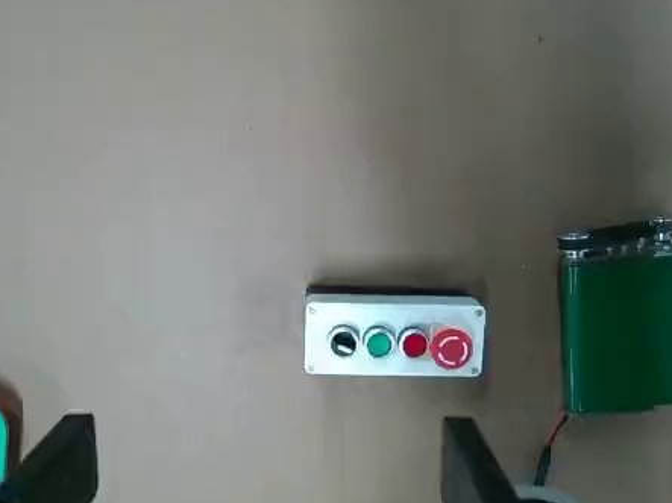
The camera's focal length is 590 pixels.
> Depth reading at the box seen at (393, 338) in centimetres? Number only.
55.6
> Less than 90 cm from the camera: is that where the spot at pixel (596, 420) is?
Yes.
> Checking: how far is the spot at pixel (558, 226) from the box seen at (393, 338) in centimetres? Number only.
21.9
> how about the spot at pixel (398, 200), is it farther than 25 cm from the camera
Yes.
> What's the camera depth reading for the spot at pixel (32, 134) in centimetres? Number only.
57.2
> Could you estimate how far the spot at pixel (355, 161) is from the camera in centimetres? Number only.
59.8
